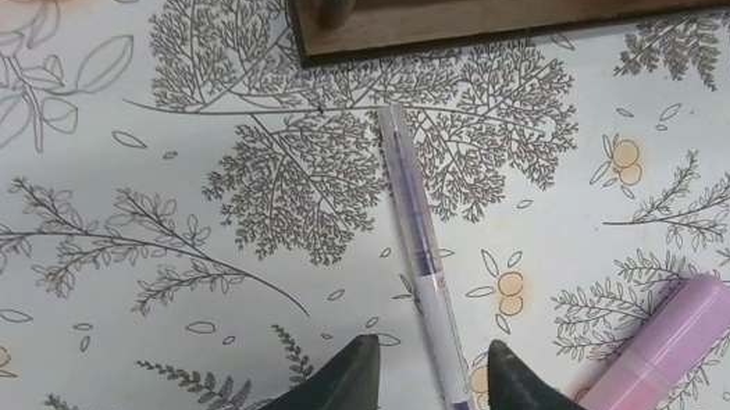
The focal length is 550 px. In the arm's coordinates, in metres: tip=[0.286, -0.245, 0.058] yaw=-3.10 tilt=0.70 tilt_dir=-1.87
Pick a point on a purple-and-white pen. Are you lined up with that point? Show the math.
Purple-and-white pen: at (412, 207)
Going straight down, the gripper lands at: (399, 313)
Error right in the image ≈ 0.003 m
Error up in the image ≈ 0.036 m
Image right, in the arm's axes = (cos(yaw), sin(yaw)) = (cos(-3.10), sin(-3.10)) = (-0.999, -0.042)
Image up, in the arm's axes = (-sin(yaw), cos(yaw)) = (0.042, -0.999)
Move = error right · image right + error up · image up = 0.003 · (-0.999, -0.042) + 0.036 · (0.042, -0.999) = (-0.001, -0.036) m
New position = tip + move = (0.286, -0.245) + (-0.001, -0.036) = (0.285, -0.281) m
Length of the move = √((-0.001)² + (-0.036)²) = 0.036 m
Lined up (within 0.02 m)? 0.036 ≥ 0.02, so no
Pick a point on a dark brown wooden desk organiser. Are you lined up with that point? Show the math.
Dark brown wooden desk organiser: at (459, 6)
Going straight down, the gripper lands at: (399, 313)
Error right in the image ≈ 0.013 m
Error up in the image ≈ 0.092 m
Image right, in the arm's axes = (cos(yaw), sin(yaw)) = (cos(-3.10), sin(-3.10)) = (-0.999, -0.042)
Image up, in the arm's axes = (-sin(yaw), cos(yaw)) = (0.042, -0.999)
Move = error right · image right + error up · image up = 0.013 · (-0.999, -0.042) + 0.092 · (0.042, -0.999) = (-0.009, -0.092) m
New position = tip + move = (0.286, -0.245) + (-0.009, -0.092) = (0.277, -0.337) m
Length of the move = √((-0.009)² + (-0.092)²) = 0.092 m
Lined up (within 0.02 m)? 0.092 ≥ 0.02, so no
